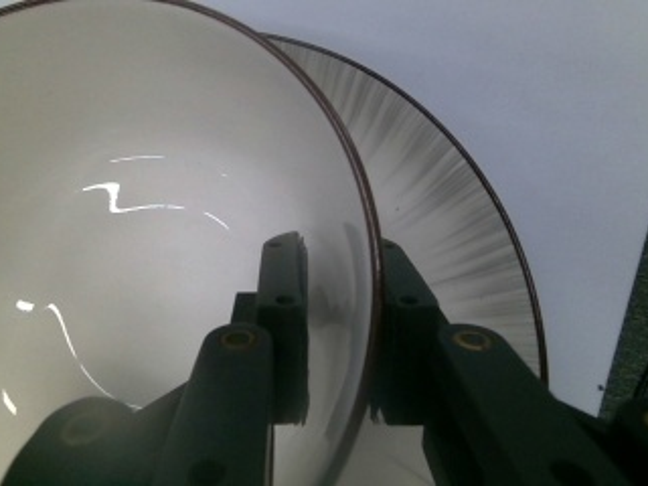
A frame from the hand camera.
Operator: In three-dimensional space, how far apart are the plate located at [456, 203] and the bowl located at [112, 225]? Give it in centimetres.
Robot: ~10.2 cm
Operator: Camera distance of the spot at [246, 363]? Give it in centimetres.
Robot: ~6.0 cm
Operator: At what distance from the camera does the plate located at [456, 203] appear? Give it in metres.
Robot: ~0.123 m
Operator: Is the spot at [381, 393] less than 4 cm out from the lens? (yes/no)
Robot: No
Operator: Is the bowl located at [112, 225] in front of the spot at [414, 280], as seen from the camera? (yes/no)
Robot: No
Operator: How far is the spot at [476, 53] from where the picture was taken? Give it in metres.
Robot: ~0.155 m
